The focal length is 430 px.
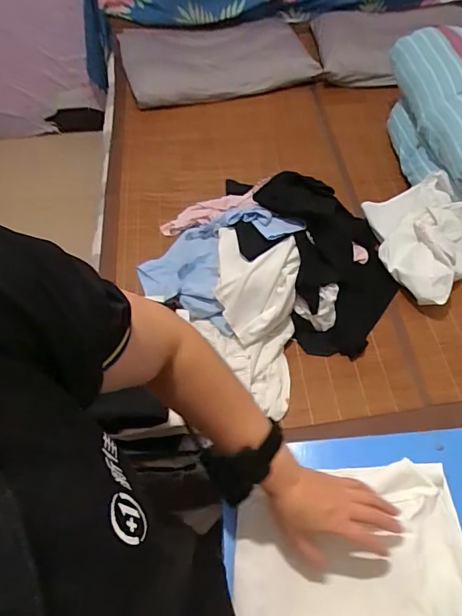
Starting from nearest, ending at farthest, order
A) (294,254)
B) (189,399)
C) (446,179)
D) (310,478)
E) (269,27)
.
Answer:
(189,399)
(310,478)
(294,254)
(446,179)
(269,27)

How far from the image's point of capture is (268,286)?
1.02 metres

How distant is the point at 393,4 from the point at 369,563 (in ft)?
7.87

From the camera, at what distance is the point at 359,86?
177.2cm

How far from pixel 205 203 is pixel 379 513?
109.6 cm

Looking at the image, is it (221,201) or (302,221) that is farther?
(221,201)

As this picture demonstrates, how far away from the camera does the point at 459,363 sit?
0.98 metres

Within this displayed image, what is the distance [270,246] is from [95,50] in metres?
1.64

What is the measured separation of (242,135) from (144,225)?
1.771 ft

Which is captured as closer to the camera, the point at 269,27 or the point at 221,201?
the point at 221,201

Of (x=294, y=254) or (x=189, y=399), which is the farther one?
(x=294, y=254)

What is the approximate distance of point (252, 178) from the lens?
4.856ft

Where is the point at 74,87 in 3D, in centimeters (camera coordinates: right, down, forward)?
(-73.1, -104.9, 234.8)

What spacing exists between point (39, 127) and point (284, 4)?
141.9 cm

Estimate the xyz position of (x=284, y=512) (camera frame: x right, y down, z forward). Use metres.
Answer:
(0.055, 0.208, 0.418)

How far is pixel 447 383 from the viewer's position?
964mm

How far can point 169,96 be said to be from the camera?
1824 millimetres

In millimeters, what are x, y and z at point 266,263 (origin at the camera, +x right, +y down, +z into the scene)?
(90, -100, 1029)

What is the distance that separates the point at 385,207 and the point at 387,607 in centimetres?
107.3

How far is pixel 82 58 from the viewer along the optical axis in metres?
2.20

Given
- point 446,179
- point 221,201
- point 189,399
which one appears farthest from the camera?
point 221,201

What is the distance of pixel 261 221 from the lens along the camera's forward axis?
107.2 cm

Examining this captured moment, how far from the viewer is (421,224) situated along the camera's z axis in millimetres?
1133
